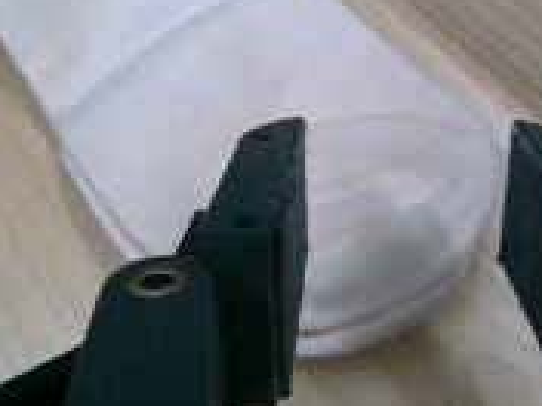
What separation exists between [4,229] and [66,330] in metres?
0.033

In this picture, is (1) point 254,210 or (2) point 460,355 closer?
(1) point 254,210

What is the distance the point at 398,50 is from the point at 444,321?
0.069 metres

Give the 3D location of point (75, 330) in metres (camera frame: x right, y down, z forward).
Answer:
(-0.041, 0.027, 0.152)

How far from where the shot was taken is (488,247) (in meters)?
0.130

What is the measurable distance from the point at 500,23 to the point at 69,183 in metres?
0.116

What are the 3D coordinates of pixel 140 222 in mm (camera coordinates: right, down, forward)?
(-28, 4, 152)

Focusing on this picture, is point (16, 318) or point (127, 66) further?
point (127, 66)

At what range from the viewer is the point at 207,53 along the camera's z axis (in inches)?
6.97

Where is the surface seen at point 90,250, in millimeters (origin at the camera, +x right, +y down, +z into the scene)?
(-40, 11, 160)

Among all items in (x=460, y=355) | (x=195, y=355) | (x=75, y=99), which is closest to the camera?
(x=195, y=355)

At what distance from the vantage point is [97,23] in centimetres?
19.0

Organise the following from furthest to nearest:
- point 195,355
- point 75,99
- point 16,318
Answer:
point 75,99, point 16,318, point 195,355

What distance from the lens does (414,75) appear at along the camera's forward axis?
15.7 cm

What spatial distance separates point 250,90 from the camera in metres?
0.168

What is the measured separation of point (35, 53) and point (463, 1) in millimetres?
117

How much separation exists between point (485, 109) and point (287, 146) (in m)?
0.081

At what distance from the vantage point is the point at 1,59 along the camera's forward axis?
0.198m

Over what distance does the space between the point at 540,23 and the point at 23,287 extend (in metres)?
0.141

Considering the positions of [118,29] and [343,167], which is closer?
[343,167]

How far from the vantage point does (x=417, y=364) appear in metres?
0.132

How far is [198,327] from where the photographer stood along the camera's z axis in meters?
0.064

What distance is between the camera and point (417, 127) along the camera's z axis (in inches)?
5.69
